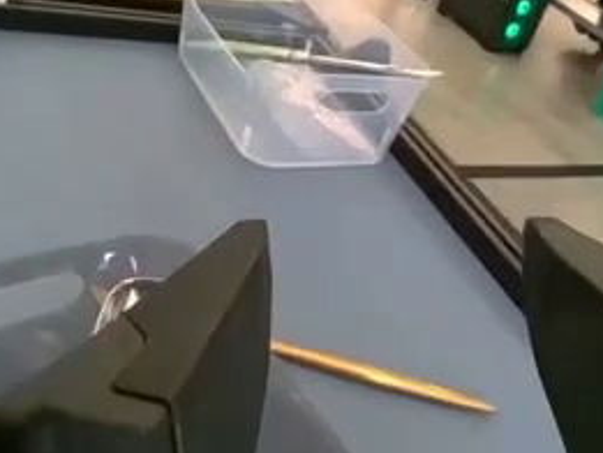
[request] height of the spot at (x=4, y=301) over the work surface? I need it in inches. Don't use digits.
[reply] Three inches.
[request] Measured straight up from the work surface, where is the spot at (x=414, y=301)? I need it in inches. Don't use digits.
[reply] Zero inches.
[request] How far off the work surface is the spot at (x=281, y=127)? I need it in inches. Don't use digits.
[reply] One inch.
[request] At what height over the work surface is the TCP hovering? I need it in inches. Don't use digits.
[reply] Eight inches.
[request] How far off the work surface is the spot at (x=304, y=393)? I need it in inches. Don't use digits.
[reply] Zero inches.
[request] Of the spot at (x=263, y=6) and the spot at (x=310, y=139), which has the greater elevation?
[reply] The spot at (x=263, y=6).
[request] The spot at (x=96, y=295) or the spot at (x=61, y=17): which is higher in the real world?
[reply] The spot at (x=96, y=295).
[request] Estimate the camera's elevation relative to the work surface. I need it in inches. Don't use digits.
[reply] Eleven inches.
